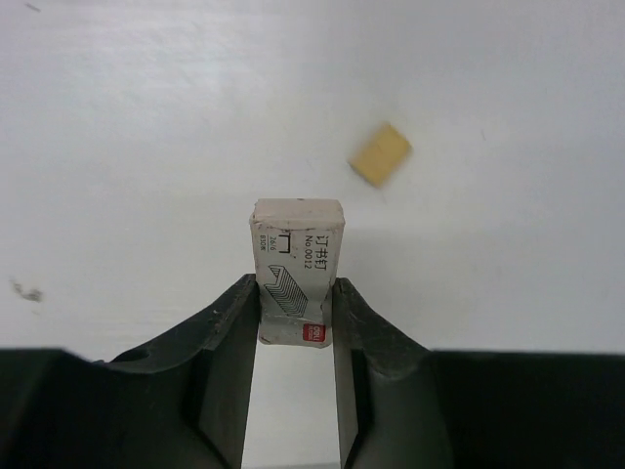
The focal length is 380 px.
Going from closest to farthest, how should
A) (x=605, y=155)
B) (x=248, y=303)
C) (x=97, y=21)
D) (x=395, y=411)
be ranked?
(x=395, y=411), (x=248, y=303), (x=97, y=21), (x=605, y=155)

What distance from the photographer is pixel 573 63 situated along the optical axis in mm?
227

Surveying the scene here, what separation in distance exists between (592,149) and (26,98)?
34.5 centimetres

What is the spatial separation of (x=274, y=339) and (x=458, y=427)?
11.7 centimetres

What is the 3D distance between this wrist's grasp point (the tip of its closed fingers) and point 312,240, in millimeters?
34

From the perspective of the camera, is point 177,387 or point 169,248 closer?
point 177,387

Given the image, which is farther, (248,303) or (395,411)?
(248,303)

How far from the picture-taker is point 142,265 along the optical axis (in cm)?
24.2

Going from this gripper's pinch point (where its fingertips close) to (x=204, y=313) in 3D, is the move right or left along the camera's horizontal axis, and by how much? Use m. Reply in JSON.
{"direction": "left", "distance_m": 0.023}

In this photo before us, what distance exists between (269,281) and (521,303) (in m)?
0.206

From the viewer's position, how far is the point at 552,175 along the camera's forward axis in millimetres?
241

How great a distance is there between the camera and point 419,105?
0.229m

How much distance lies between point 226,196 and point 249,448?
182 millimetres

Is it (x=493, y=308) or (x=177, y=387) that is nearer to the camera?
(x=177, y=387)

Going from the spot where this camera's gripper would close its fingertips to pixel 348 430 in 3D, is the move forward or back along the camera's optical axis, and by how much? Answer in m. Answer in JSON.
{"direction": "back", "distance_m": 0.054}

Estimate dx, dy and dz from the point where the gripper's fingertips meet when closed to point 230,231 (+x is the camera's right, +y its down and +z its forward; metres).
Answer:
(-0.043, -0.023, 0.091)

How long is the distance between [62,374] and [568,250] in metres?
0.292

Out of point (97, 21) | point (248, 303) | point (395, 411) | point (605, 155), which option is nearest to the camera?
point (395, 411)

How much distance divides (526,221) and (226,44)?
0.216 meters

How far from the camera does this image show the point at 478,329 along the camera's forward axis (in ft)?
0.856

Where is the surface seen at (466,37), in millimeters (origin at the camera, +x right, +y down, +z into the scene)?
(93, -119, 222)

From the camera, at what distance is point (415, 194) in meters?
0.240

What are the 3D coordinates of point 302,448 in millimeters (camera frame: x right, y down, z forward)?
(-5, 152, 275)

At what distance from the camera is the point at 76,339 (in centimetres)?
25.1

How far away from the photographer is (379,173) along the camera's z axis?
226 mm

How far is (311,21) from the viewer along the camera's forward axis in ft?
0.712

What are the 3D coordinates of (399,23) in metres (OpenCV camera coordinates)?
(0.053, -0.125, 0.219)
